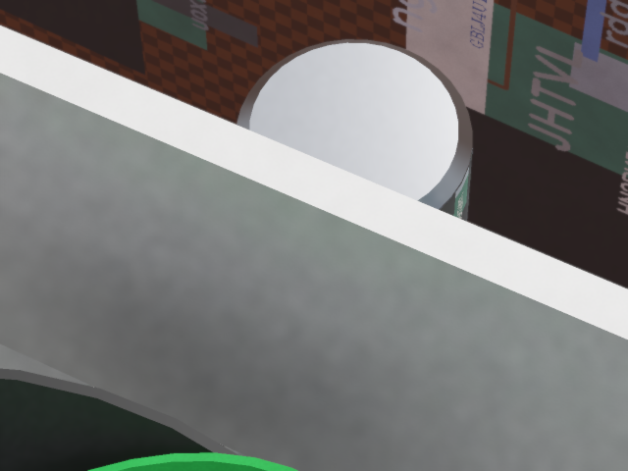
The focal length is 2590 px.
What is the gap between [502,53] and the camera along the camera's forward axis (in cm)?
127.8

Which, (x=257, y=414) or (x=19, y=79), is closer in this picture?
(x=19, y=79)

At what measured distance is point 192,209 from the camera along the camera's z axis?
2.234ft

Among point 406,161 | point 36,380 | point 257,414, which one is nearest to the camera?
point 36,380

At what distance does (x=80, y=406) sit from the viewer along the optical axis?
0.65 meters

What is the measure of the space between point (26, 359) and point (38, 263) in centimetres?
6.9

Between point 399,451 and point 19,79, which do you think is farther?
point 399,451

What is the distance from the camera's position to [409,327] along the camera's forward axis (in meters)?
0.68

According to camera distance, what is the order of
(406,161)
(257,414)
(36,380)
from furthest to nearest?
(257,414) > (406,161) > (36,380)

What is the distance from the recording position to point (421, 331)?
675 mm

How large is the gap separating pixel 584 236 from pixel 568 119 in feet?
0.34

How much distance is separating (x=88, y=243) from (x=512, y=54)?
1.894 ft

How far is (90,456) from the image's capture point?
2.149 ft

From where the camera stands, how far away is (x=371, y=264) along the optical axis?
65.9 centimetres

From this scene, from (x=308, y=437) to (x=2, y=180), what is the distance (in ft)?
0.40

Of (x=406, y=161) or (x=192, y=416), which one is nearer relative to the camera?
(x=406, y=161)

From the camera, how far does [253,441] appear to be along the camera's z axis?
0.79 meters

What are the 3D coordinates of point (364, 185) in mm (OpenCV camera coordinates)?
(13, -12, 651)

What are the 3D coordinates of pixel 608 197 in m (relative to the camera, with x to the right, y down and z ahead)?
(0.152, -0.019, 1.336)

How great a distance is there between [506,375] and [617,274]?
72.9 centimetres

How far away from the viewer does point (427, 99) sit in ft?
2.37

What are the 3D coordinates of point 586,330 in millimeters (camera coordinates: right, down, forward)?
(67, 23, 634)

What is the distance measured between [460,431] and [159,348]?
0.10 meters
